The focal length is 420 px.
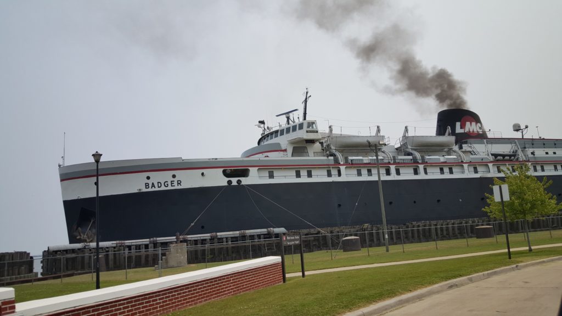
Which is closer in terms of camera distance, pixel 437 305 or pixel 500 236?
pixel 437 305

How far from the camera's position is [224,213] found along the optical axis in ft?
104

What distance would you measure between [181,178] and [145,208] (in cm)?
331

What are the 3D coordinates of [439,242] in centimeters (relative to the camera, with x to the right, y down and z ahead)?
(1261, 671, 3356)

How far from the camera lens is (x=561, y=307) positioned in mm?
2559

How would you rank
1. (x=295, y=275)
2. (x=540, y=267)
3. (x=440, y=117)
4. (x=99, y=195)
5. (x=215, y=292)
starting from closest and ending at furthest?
(x=215, y=292) < (x=540, y=267) < (x=295, y=275) < (x=99, y=195) < (x=440, y=117)

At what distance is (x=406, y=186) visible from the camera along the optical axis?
3881 cm

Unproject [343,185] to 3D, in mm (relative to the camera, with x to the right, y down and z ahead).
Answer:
(5437, 2398, 36469)

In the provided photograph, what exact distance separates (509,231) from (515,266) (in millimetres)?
31826

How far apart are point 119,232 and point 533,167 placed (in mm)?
42417

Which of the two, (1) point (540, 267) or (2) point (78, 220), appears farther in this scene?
(2) point (78, 220)

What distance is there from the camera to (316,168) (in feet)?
117

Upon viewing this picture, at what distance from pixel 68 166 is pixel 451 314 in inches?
1202

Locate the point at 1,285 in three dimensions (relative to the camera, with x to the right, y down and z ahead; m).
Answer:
(-13.05, 5.96, 19.70)

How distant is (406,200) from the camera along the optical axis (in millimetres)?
38656

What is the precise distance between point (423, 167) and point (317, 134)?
11.0m

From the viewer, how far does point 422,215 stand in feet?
128

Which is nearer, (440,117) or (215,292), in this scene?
(215,292)

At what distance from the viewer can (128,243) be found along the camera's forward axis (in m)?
29.4

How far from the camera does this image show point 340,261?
22828 mm

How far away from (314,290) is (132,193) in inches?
904

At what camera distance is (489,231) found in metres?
34.8

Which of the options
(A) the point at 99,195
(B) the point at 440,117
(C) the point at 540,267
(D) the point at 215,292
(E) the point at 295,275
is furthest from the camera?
(B) the point at 440,117
